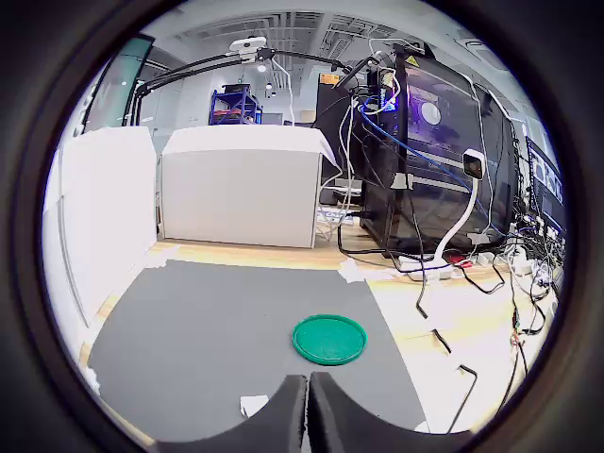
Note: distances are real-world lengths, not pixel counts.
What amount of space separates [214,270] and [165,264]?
0.102 metres

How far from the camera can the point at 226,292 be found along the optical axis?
36.8cm

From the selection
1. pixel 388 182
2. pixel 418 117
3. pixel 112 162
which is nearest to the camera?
pixel 112 162

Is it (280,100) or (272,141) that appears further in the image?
(280,100)

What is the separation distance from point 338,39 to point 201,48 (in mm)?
2257

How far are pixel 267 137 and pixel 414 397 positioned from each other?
1.628 ft

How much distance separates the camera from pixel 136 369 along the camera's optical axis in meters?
0.175

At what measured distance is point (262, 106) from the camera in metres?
4.243

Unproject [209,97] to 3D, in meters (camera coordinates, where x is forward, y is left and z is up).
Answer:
(3.584, 1.592, 2.295)

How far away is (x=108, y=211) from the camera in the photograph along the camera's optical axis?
0.947 ft

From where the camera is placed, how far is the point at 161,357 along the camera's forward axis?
21.3cm

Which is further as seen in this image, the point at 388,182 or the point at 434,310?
the point at 388,182

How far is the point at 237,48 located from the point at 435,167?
50.1 cm

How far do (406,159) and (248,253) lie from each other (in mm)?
349

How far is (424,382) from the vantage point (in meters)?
0.205

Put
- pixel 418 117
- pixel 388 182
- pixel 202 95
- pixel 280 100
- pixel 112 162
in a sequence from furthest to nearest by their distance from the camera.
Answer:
pixel 280 100, pixel 202 95, pixel 388 182, pixel 418 117, pixel 112 162

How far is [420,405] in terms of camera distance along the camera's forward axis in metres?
0.172

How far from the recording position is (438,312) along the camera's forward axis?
0.334 m

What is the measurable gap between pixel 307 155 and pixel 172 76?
42.1 cm

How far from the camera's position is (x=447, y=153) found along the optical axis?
0.451 metres

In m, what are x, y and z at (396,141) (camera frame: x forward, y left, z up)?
(0.445, -0.172, 0.174)

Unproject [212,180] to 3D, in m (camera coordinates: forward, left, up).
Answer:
(0.482, 0.177, 0.103)

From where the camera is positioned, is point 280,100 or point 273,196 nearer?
point 273,196
